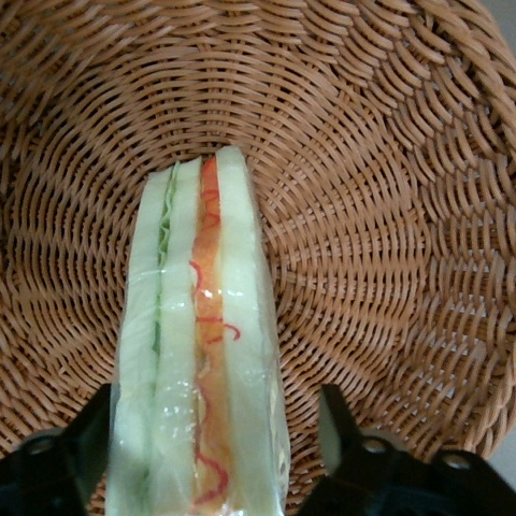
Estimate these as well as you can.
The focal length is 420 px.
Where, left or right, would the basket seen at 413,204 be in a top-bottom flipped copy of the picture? Right.
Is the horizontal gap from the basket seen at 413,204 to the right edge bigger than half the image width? No.
